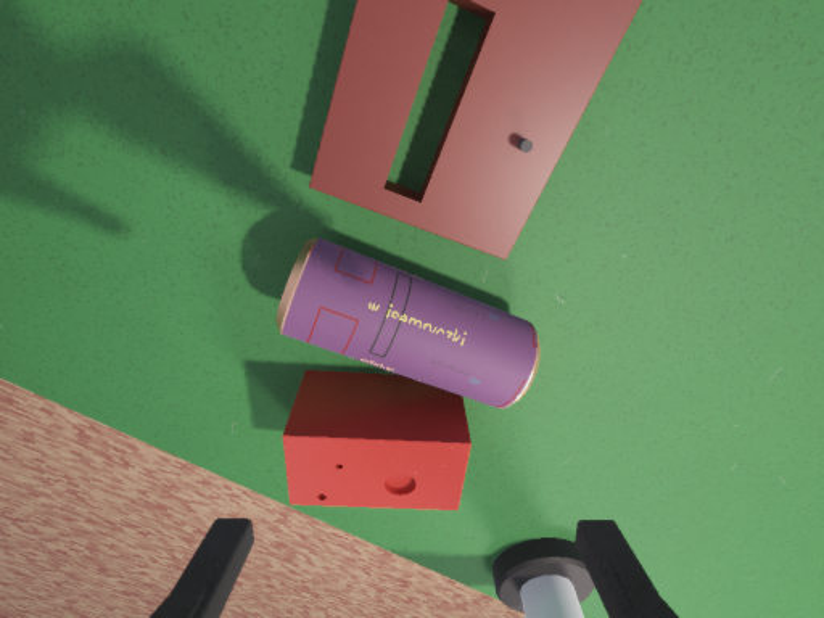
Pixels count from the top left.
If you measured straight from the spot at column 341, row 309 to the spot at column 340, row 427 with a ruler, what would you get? 0.08 meters
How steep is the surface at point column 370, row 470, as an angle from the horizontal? 0 degrees
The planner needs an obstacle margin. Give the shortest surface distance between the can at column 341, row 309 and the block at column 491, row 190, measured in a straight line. 0.02 meters
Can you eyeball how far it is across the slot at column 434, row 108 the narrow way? 0.02 meters
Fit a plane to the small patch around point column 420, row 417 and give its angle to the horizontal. 90 degrees
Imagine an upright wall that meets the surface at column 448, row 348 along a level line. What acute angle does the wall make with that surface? 70 degrees
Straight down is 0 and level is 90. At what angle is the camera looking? 29 degrees
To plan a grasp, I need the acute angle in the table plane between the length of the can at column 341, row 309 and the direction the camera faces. 65 degrees
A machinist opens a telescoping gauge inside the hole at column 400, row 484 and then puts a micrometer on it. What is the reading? 0.02 meters
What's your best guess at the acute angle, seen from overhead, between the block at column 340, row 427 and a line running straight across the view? 4 degrees
